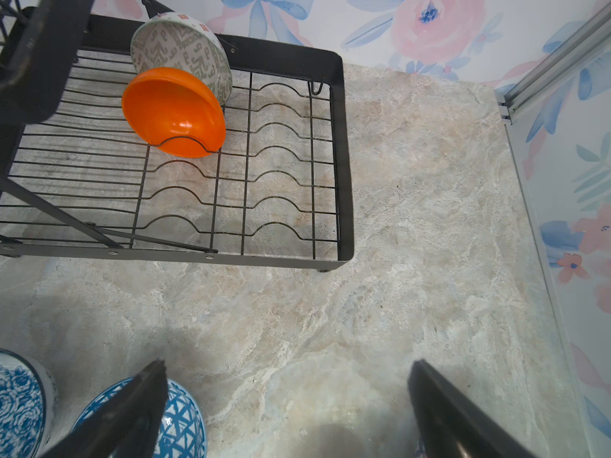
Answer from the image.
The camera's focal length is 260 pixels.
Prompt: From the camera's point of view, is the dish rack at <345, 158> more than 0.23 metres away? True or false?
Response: true

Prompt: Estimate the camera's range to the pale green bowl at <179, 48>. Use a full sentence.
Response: The picture puts the pale green bowl at <179, 48> at a depth of 0.280 metres.

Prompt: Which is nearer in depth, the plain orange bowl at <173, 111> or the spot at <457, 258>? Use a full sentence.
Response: Of the plain orange bowl at <173, 111> and the spot at <457, 258>, the camera is closer to the plain orange bowl at <173, 111>.

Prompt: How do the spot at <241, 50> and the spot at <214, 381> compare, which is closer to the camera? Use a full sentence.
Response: Looking at the spot at <241, 50> and the spot at <214, 381>, what sits nearer the lens is the spot at <214, 381>.

